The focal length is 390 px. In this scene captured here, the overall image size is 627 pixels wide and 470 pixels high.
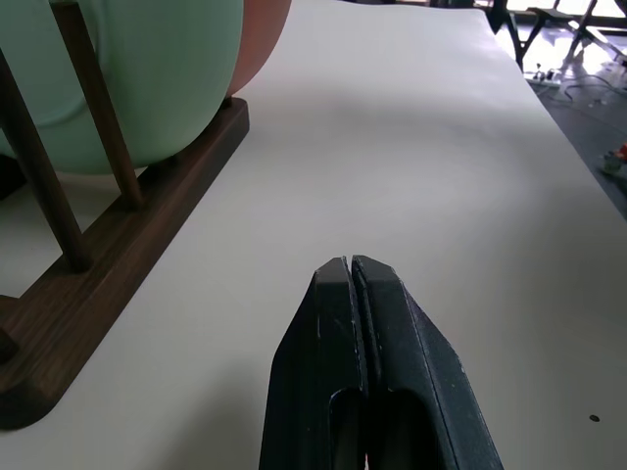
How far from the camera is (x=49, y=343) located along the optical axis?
0.120m

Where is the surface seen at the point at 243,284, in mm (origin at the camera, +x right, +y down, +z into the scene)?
(-30, 20, 164)

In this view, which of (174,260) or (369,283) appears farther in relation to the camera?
(174,260)

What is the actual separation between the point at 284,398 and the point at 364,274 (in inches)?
1.23

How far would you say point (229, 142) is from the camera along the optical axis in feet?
0.780

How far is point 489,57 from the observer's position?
0.416 m

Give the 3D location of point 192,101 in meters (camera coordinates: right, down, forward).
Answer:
(-0.049, -0.055, 0.155)

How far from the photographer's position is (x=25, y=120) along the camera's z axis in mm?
111

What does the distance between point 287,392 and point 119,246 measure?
0.393 feet

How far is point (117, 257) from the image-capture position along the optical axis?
5.88 inches

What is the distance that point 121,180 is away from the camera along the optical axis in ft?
0.523

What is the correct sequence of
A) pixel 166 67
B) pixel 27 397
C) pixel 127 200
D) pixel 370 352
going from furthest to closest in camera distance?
pixel 127 200 → pixel 166 67 → pixel 27 397 → pixel 370 352

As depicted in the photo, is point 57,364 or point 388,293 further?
point 57,364

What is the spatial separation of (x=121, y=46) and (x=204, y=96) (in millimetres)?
35

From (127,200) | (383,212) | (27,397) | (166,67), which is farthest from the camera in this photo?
(383,212)

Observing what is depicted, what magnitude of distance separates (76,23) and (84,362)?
113mm

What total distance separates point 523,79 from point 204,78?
339 mm

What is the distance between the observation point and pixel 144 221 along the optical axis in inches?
6.52

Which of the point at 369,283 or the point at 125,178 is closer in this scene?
the point at 369,283

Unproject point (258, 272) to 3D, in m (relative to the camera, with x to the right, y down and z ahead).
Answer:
(-0.024, 0.016, 0.169)

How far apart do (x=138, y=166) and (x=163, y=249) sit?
3.9 cm

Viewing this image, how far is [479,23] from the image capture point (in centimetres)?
52.7

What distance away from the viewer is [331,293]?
76 millimetres
